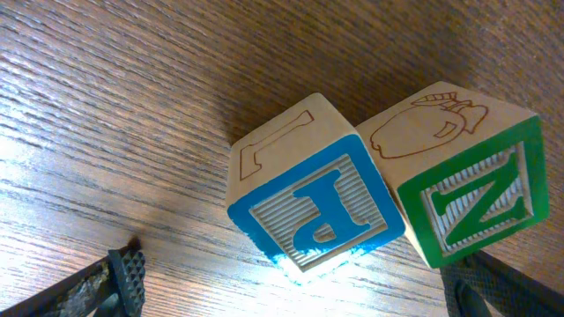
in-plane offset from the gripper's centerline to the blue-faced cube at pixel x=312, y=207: 1cm right, 4cm up.
